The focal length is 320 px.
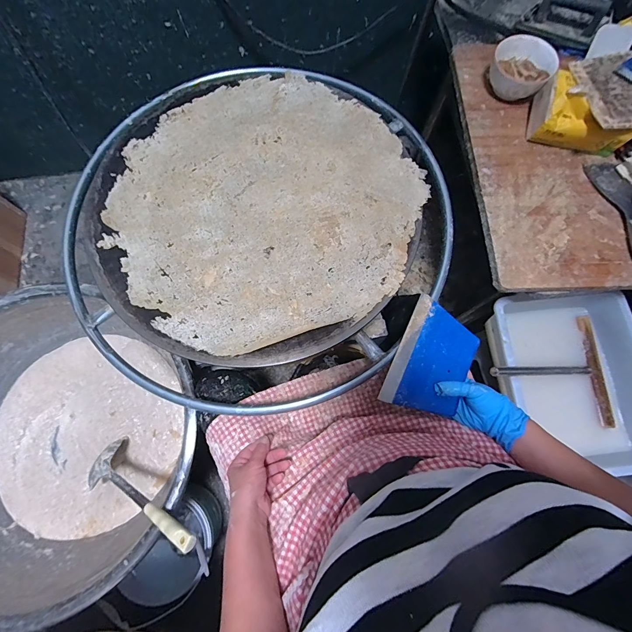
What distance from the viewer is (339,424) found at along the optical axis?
53.0 centimetres

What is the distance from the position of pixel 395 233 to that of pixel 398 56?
75.8cm

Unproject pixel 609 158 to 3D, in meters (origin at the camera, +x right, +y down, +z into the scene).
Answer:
(0.558, -0.299, 0.615)

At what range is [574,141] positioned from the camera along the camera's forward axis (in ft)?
1.967

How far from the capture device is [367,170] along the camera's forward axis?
58.8 cm

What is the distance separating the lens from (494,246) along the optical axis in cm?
57.1

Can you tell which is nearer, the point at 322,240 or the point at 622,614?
the point at 622,614

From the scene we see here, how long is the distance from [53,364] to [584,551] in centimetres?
100.6

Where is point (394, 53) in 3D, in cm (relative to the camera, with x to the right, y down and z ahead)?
(23.3, -77.6, 95.5)

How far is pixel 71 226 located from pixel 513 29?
1.034 metres

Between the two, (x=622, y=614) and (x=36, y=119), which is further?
(x=36, y=119)

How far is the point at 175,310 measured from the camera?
0.505 meters

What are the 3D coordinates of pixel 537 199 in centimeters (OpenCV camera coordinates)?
(40.9, -21.4, 59.7)

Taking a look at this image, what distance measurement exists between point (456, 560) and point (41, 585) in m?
0.793

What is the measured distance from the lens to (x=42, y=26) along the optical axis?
2.595 feet

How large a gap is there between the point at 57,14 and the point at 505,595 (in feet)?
4.244

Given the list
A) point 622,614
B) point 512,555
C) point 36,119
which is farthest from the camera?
point 36,119

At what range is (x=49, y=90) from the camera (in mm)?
933

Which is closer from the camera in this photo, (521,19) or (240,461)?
(240,461)

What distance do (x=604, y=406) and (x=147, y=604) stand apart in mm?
1085

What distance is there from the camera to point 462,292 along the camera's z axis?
111.8 centimetres

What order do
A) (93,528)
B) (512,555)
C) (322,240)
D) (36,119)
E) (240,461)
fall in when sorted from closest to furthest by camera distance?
(512,555)
(240,461)
(322,240)
(93,528)
(36,119)

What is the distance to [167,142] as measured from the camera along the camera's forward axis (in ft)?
1.976
